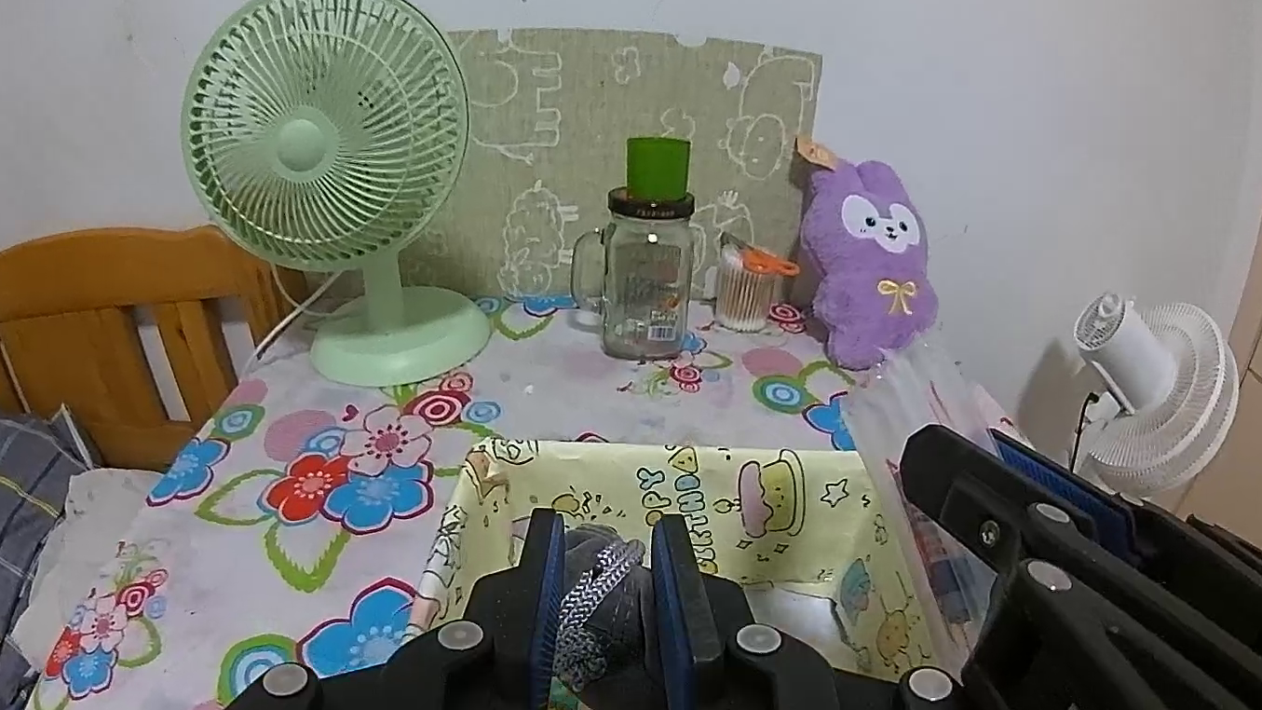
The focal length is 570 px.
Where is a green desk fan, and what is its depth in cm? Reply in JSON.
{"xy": [324, 113], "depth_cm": 30.0}
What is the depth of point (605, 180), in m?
0.556
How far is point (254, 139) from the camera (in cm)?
30.1
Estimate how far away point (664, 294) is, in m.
0.465
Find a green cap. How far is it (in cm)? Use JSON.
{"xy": [655, 158], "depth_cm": 42.3}
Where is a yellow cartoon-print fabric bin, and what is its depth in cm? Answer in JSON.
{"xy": [784, 516], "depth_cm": 24.4}
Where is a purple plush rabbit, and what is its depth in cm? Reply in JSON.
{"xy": [862, 225], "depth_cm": 48.8}
